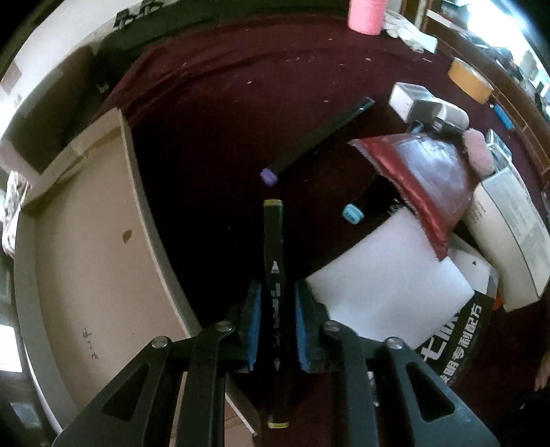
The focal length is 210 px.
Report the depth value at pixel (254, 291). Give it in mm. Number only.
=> 106
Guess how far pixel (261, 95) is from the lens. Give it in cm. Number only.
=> 18.7
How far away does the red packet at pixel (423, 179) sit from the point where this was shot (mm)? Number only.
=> 100
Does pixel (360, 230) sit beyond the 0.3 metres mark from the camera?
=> No.
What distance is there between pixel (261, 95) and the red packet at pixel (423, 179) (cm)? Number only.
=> 17.6
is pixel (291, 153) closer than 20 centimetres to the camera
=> Yes.
